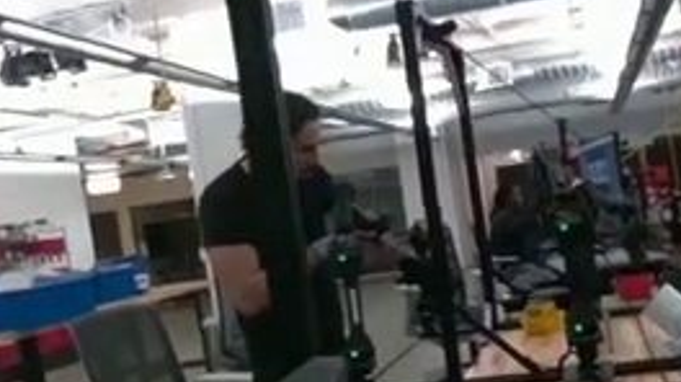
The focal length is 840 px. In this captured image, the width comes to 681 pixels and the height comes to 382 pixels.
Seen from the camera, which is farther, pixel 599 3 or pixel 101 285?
pixel 599 3

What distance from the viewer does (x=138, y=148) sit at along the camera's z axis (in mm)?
5742

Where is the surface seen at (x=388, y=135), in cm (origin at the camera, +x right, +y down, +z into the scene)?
(33.1, -36.2, 558.8)

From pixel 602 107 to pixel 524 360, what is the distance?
381.2 centimetres

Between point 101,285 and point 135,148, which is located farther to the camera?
point 135,148

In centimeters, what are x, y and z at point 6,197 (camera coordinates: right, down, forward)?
(-210.2, 5.4, 564.8)

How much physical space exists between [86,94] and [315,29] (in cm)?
155.2

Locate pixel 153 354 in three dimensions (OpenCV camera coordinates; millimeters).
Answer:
(-684, 612, 3184)

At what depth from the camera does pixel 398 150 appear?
18.386ft

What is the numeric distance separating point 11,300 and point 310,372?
4454 mm

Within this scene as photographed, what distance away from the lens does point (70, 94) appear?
570.3 cm

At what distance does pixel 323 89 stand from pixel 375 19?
0.55m

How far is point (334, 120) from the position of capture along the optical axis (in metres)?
5.55

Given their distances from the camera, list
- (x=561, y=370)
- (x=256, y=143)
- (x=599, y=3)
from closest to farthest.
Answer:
(x=256, y=143)
(x=561, y=370)
(x=599, y=3)

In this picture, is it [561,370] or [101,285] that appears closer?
[561,370]

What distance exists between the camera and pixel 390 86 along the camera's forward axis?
18.273ft

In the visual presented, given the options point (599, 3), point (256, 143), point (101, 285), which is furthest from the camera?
point (599, 3)

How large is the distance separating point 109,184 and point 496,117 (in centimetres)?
262.8

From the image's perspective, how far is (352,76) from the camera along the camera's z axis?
5538 millimetres

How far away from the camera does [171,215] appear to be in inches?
227.69

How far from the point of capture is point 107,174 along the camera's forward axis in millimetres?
5781

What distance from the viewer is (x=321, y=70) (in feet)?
17.94

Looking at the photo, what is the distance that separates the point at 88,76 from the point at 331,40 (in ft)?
5.21
